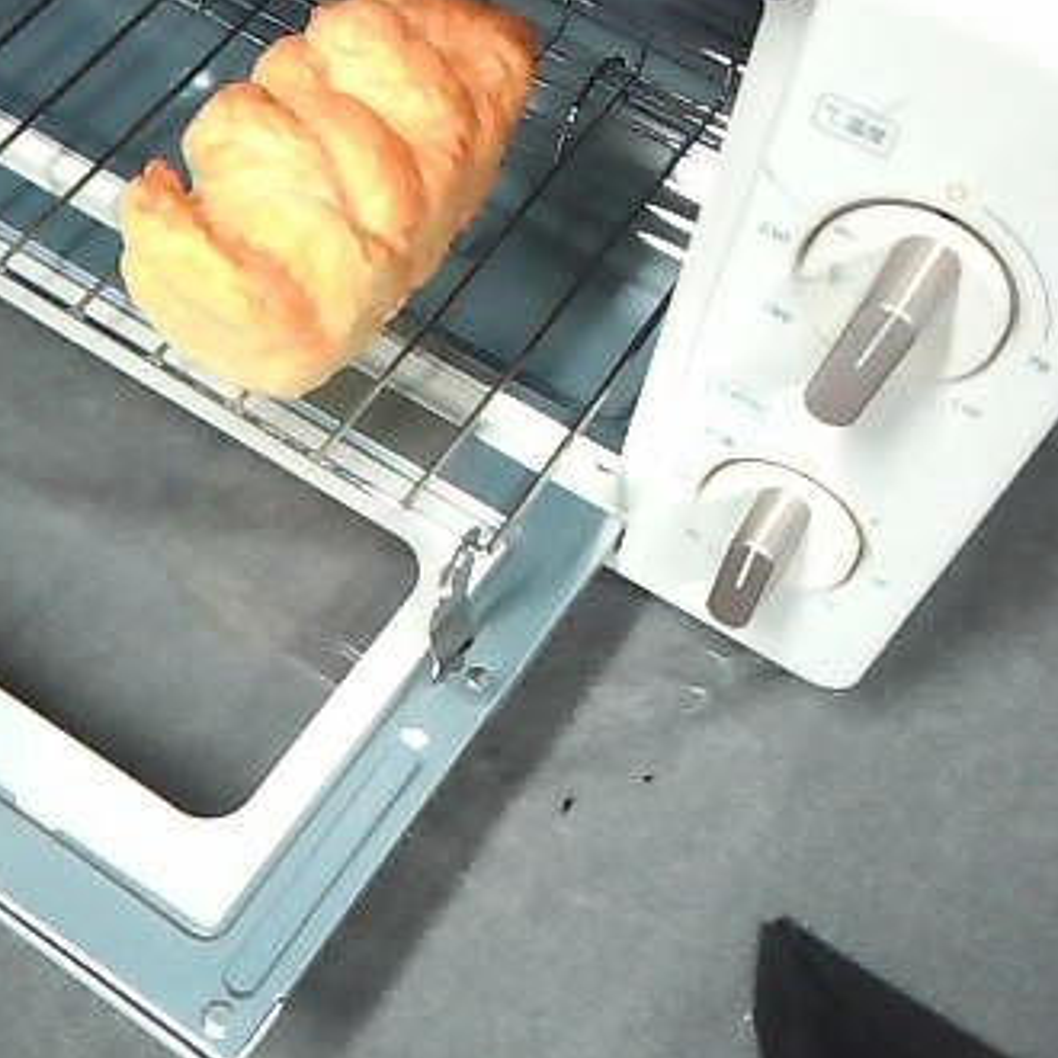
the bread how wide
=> 2.2 inches
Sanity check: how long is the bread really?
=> 4.2 inches
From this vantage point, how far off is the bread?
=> 12.0 inches
